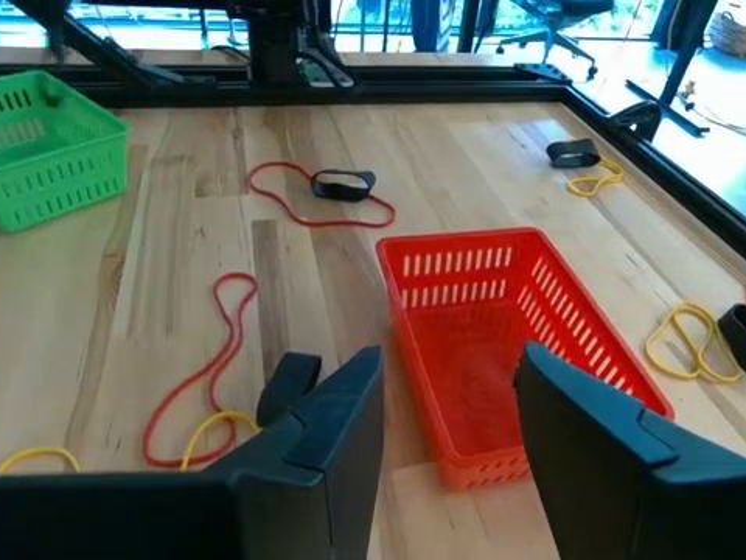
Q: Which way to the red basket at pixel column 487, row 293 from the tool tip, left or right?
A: Right.
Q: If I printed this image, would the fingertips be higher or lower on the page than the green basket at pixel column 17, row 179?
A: Lower.
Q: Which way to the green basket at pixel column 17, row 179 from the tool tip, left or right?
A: Left.
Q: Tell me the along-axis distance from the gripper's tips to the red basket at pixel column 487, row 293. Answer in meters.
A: Approx. 0.229 m.
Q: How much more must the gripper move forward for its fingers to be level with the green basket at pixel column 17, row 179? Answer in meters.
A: Approx. 0.246 m.
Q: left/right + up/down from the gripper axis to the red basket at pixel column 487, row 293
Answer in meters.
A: Right: 0.042 m, down: 0.074 m.
